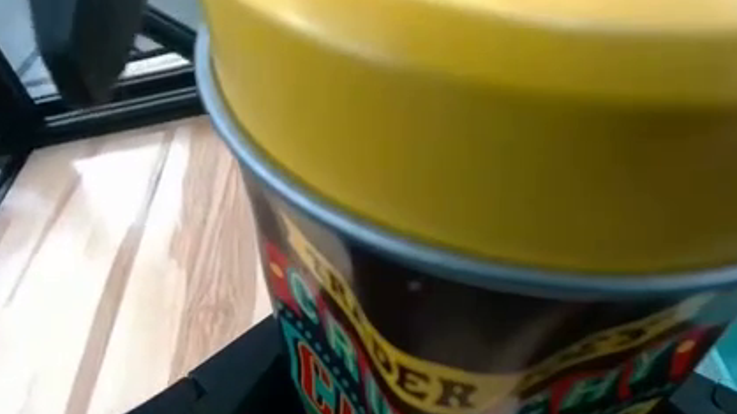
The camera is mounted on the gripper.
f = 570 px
pixel (189, 240) distance from viewpoint ... 39.8 centimeters
distance from pixel (189, 240) to pixel (228, 335) ... 9.7 centimeters
pixel (231, 316) range from camera ... 33.7 centimeters
closer to camera (pixel (71, 83) vs pixel (46, 319)) ... pixel (71, 83)
distance between pixel (231, 316) and pixel (231, 219) ... 9.2 centimeters
pixel (228, 335) vs pixel (632, 138) depth delta ... 29.0 centimeters
pixel (231, 219) range from camera ... 40.8 centimeters
